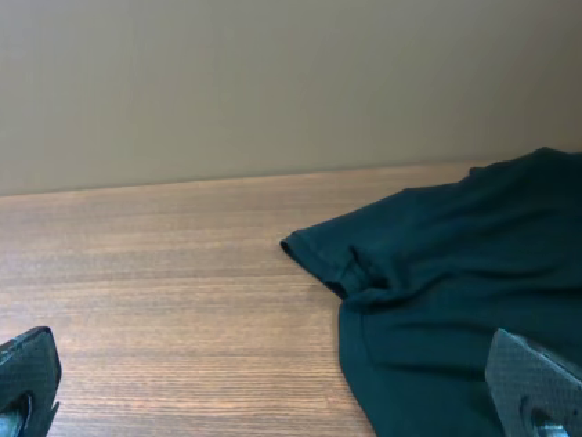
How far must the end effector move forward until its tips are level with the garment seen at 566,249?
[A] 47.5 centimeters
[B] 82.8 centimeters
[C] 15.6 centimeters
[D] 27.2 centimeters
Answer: D
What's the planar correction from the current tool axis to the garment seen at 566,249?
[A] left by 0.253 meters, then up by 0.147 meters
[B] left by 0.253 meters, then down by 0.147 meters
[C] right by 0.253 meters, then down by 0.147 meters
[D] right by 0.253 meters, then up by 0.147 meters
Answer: C
